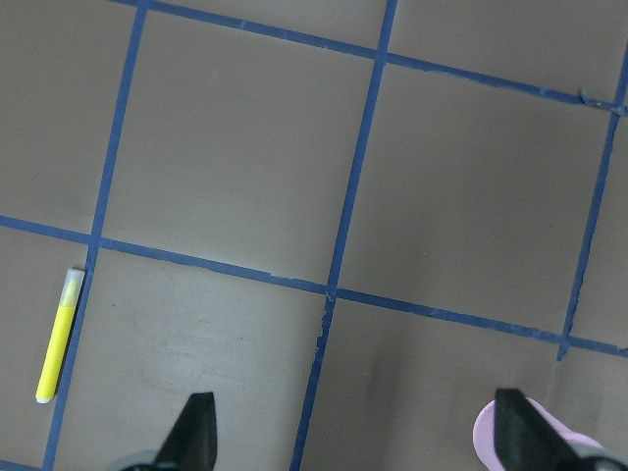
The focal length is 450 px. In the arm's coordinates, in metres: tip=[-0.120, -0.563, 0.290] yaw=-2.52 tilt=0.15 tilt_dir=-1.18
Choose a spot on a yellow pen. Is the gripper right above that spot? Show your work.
Yellow pen: pixel (60, 336)
Spot straight below the gripper: (321, 304)
Error right in the image ≈ -0.256 m
Error up in the image ≈ -0.024 m
Image right, in the arm's axes = (cos(yaw), sin(yaw)) = (cos(-2.52), sin(-2.52)) = (-0.813, -0.582)
Image up, in the arm's axes = (-sin(yaw), cos(yaw)) = (0.582, -0.813)
Move = error right × image right + error up × image up = -0.256 × (-0.813, -0.582) + (-0.024) × (0.582, -0.813) = (0.194, 0.169) m
Target = tip + move = (-0.120, -0.563) + (0.194, 0.169) = (0.074, -0.394) m
Length of the move = √(0.194² + 0.169²) = 0.257 m
Lined up (within 0.02 m)? 0.257 ≥ 0.02, so no
